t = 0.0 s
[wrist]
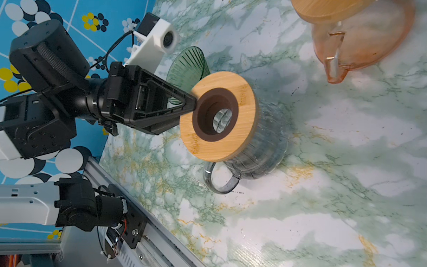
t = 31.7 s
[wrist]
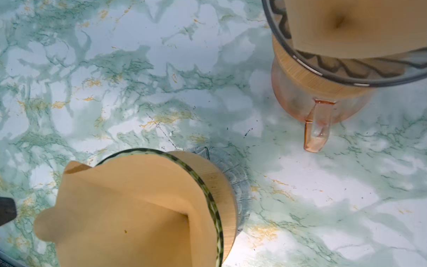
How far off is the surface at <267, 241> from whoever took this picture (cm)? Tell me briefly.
The depth of the surface at <267, 241> is 26.6cm.
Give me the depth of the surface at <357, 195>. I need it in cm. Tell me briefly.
Measured from the camera, the surface at <357, 195> is 24.8cm away.
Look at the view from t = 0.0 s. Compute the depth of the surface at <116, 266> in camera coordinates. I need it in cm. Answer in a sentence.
The photo places the surface at <116, 266> at a depth of 50.6cm.
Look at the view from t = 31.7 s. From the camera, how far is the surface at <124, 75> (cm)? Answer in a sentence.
The photo places the surface at <124, 75> at a depth of 33.5cm.
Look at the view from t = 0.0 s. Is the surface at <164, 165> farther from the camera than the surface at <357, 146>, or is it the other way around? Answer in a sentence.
Out of the surface at <164, 165> and the surface at <357, 146>, the one further from the camera is the surface at <164, 165>.
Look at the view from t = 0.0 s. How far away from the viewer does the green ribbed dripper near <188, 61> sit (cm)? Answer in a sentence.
The scene depth at the green ribbed dripper near <188, 61> is 42.4cm.
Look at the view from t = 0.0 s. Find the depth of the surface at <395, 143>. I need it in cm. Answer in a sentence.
In camera coordinates, the surface at <395, 143> has a depth of 25.0cm.
